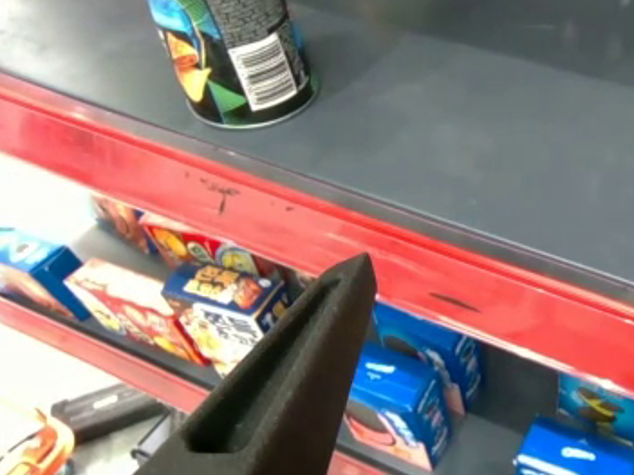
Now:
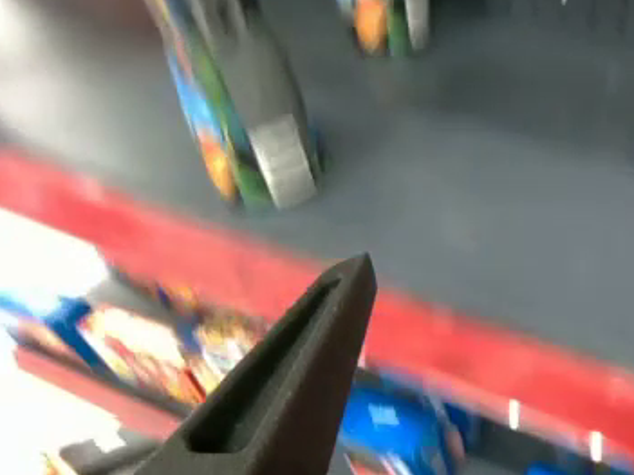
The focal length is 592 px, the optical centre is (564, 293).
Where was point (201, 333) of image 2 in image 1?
[192, 285]
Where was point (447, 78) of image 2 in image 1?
[446, 2]
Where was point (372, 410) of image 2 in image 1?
[371, 368]
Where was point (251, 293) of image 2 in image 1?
[234, 223]
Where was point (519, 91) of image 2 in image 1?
[525, 15]
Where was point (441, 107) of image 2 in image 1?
[440, 31]
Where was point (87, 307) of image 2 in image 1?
[71, 255]
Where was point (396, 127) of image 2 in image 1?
[391, 50]
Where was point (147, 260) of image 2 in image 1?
[120, 189]
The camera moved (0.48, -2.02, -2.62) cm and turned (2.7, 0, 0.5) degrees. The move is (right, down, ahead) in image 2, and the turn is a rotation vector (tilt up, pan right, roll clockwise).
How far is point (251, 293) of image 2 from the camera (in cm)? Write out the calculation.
Match in image 1: (234, 223)
Lens distortion: small
With the camera's turn undone = (234, 223) rotated by (-2.7, 0, -0.5) degrees = (235, 254)
Parallax in y = 254 − 293 = -39 px
Pixels from centre = 254 − 293 = -39 px
Depth = (focal length × move down − pixels from centre × move ahead) / parallax = (592 × (-2.02) − (-39) × (-2.62)) / (-39) = (-1195.84 − 102.18) / (-39) = -1298.02 / (-39) = 33.3 cm
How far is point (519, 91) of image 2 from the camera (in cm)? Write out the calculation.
Match in image 1: (525, 15)
Lens distortion: small
With the camera's turn undone = (525, 15) rotated by (-2.7, 0, -0.5) degrees = (524, 49)
Parallax in y = 49 − 91 = -42 px
Pixels from centre = 49 − 293 = -244 px
Depth = (focal length × move down − pixels from centre × move ahead) / parallax = (592 × (-2.02) − (-244) × (-2.62)) / (-42) = (-1195.84 − 639.28) / (-42) = -1835.12 / (-42) = 43.7 cm
